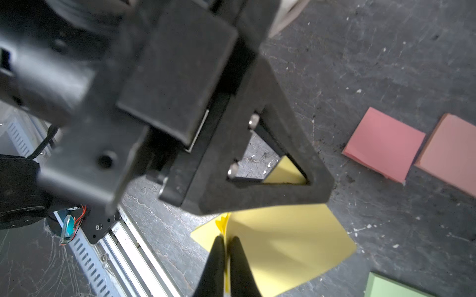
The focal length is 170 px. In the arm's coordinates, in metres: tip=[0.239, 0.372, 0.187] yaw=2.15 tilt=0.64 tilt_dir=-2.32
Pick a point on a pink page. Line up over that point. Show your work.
Pink page: pixel (384, 143)
Where the gripper would land: (230, 243)
Offset right in the image ≈ 0.192 m
Offset up in the image ≈ 0.080 m
Image right, in the arm's axes = (cos(yaw), sin(yaw)) = (cos(2.15), sin(2.15)) = (-0.547, 0.837)
Image up, in the arm's axes = (-sin(yaw), cos(yaw)) = (-0.837, -0.547)
Move = offset right × image right + offset up × image up = 0.192 × (-0.547, 0.837) + 0.080 × (-0.837, -0.547) = (-0.172, 0.117) m
Target = tip + move = (0.239, 0.372) + (-0.172, 0.117) = (0.067, 0.489) m
Length of the move = √((-0.172)² + 0.117²) = 0.208 m
Lined up to begin with (within 0.02 m)? 0.208 ≥ 0.02, so no
